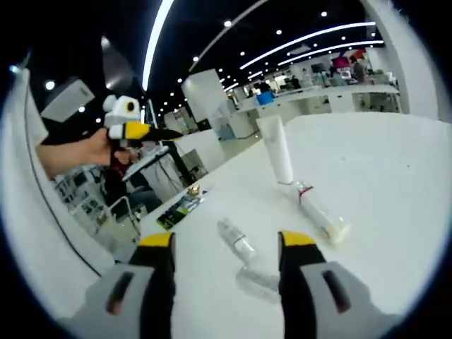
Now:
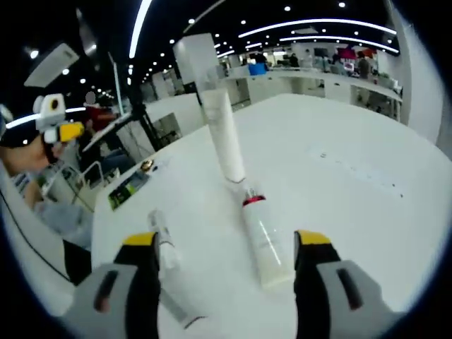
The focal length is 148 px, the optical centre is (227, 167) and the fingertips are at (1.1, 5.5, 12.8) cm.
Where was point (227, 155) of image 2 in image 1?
[282, 163]
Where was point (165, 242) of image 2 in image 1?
[243, 237]
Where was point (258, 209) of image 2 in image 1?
[311, 195]
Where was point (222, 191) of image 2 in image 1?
[276, 194]
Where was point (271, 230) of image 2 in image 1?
[323, 207]
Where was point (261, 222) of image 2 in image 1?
[314, 203]
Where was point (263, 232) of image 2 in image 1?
[317, 210]
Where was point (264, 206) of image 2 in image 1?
[313, 193]
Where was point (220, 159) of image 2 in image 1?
[276, 168]
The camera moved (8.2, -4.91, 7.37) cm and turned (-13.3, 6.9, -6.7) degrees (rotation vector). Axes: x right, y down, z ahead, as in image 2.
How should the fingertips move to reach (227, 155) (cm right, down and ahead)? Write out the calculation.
In image 1: (282, 163)
Lens distortion: too large to triangulate
Estimated depth ~ 22.6 cm
Right of the camera ~ 0.1 cm
Down from the camera ~ -2.0 cm
Offset = (right, down, depth) - fingertips = (0.1, -2.0, 22.6) - (1.1, 5.5, 12.8) = (-1.0, -7.5, 9.8) cm
Between the fingers? no
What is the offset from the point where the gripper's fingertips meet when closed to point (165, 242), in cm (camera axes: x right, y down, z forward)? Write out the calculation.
In image 1: (243, 237)
Lens distortion: too large to triangulate
Estimated depth ~ 19.2 cm
Right of the camera ~ -9.4 cm
Down from the camera ~ 11.4 cm
Offset = (right, down, depth) - fingertips = (-9.4, 11.4, 19.2) - (1.1, 5.5, 12.8) = (-10.5, 5.9, 6.4) cm
Between the fingers? no
